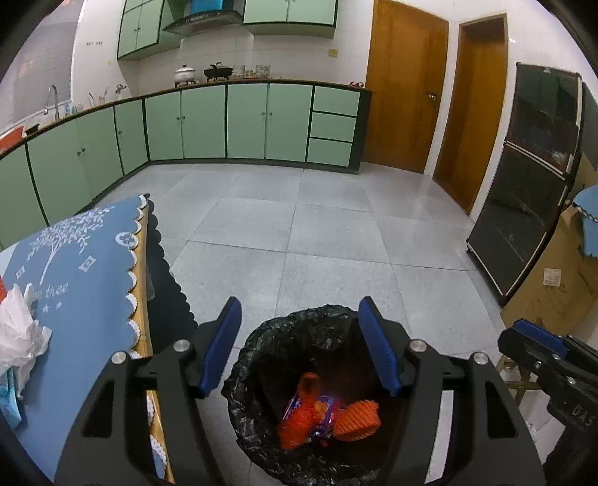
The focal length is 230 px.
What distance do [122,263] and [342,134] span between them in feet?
6.24

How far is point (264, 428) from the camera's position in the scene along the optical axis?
26.1cm

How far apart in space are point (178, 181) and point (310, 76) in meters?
1.64

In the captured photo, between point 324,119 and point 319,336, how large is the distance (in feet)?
5.78

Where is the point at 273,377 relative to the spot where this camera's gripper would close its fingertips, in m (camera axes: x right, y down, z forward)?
(-0.050, 0.209, 0.239)

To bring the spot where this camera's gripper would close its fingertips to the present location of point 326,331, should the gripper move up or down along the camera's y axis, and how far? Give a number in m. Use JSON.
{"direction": "down", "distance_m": 0.131}

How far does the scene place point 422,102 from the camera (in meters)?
1.90

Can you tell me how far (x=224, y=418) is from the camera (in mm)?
462

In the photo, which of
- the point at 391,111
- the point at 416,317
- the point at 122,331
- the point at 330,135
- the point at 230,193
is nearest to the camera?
the point at 122,331

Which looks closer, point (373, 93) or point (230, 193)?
point (230, 193)

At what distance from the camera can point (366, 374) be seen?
0.40 metres

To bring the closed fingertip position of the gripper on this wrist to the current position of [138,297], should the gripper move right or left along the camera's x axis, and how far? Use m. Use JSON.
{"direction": "left", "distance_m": 0.162}

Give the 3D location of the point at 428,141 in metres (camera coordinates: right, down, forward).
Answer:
(1.477, -1.188, 2.161)

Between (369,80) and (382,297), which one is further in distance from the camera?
(369,80)

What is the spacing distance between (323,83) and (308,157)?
0.68m

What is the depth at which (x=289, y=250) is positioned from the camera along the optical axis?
1.05 m

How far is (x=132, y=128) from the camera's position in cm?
154.3

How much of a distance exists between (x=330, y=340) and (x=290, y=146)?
1778 millimetres

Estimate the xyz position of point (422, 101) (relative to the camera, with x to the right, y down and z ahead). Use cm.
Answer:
(133.0, -156.3, 189.3)

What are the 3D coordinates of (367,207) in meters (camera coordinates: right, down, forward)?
(0.440, -0.247, 1.469)

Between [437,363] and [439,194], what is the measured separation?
7.590 feet

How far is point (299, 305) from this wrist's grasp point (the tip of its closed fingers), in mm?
704

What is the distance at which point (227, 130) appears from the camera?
178.4cm

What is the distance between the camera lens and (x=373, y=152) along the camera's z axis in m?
2.32

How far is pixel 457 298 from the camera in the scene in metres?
0.87

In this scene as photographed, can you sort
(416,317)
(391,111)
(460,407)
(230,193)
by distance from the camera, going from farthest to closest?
(391,111) → (230,193) → (416,317) → (460,407)
